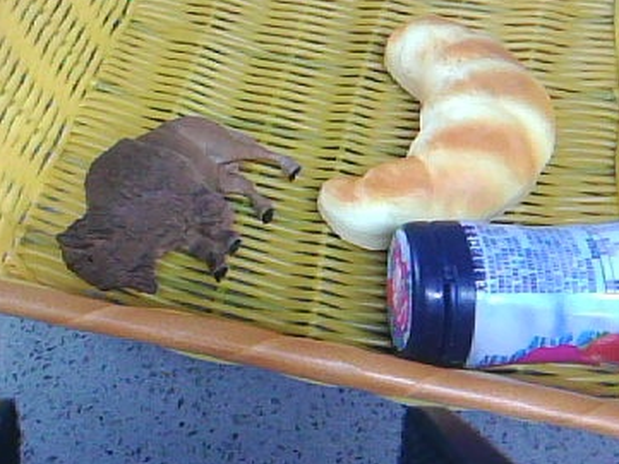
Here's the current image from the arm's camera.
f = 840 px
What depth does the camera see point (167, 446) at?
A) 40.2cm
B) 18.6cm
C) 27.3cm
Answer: C)
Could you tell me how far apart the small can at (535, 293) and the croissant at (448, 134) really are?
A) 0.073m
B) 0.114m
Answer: A)
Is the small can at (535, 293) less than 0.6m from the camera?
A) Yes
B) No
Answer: A)
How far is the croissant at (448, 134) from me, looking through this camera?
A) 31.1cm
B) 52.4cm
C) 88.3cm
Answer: A)
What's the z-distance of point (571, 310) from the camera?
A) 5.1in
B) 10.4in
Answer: B)
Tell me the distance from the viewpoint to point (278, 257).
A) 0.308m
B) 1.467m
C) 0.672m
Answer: A)
